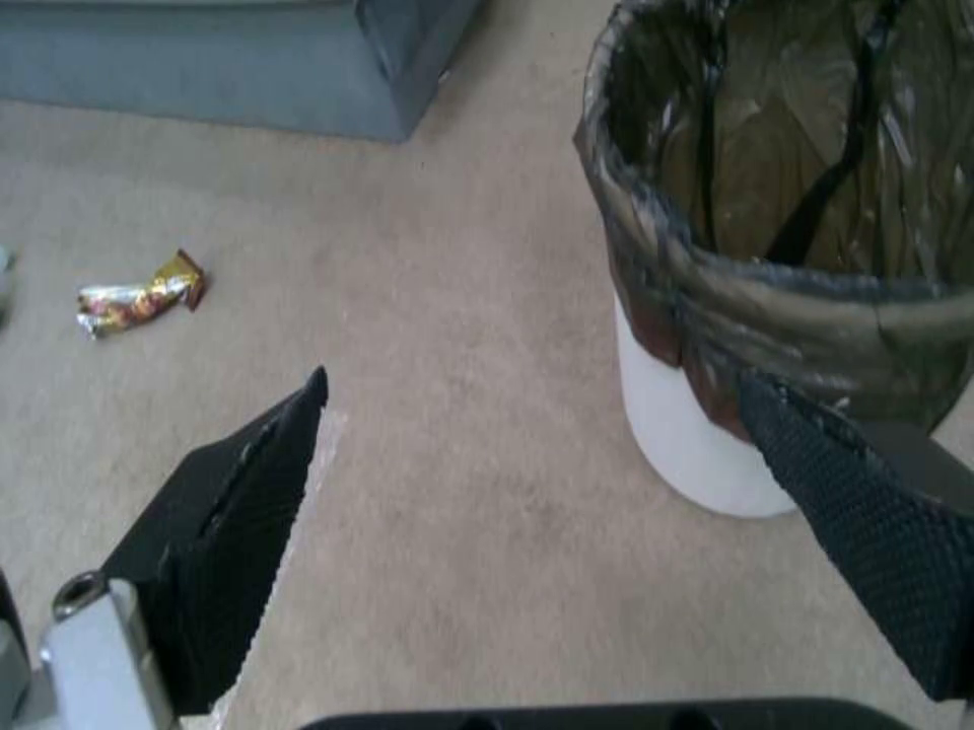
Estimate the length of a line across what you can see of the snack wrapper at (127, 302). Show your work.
Real size ~ 19.6 cm
Edge pixels: (78, 322), (204, 272)
Size in the image = sqrt((204 - 78)**2 + (322 - 272)**2) = 136 px
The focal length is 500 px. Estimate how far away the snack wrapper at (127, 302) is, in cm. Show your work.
Distance from the camera = focal length * real size / size in the image = 500 * 19.6 / 136 = 72.1 cm
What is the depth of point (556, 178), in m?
0.672
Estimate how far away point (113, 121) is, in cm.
98.3
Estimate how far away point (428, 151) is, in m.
0.763
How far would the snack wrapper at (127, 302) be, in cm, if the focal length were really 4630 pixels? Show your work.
Distance from the camera = focal length * real size / size in the image = 4630 * 19.6 / 136 = 667.3 cm
